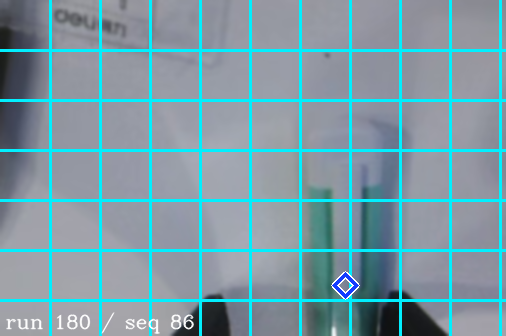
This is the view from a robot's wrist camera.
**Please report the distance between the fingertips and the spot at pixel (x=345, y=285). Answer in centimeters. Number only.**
1.7

